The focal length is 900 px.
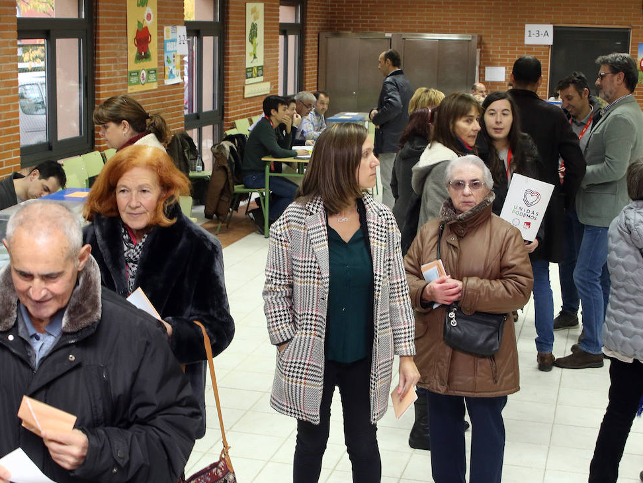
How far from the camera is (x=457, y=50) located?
14599 mm

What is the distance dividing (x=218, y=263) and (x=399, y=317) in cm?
70

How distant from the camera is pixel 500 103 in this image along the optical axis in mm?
4697

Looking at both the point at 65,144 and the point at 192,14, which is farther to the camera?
the point at 192,14

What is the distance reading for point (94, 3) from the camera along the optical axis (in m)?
8.48

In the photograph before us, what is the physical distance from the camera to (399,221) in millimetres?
4904

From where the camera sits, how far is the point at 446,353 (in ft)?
11.3

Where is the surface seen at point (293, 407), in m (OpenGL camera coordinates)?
(-0.10, -0.59, -3.20)

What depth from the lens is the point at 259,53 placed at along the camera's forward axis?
41.1 ft

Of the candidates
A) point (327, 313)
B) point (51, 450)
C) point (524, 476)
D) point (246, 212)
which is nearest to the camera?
point (51, 450)

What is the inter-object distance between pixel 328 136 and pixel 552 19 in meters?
12.5

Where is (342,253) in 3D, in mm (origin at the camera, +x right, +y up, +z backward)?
(76, -42, -3176)

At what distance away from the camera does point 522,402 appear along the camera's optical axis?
508 cm

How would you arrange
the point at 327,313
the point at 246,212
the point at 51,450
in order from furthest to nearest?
the point at 246,212
the point at 327,313
the point at 51,450

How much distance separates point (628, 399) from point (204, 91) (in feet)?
28.0

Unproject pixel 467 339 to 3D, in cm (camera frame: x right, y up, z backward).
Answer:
(55, -37, -340)

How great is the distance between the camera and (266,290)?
3.25 metres

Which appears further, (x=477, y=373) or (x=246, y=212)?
(x=246, y=212)

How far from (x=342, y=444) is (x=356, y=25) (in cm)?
1209

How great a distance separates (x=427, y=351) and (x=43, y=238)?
188cm

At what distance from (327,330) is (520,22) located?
12700 millimetres

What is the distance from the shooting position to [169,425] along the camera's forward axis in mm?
2082

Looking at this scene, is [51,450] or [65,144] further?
[65,144]
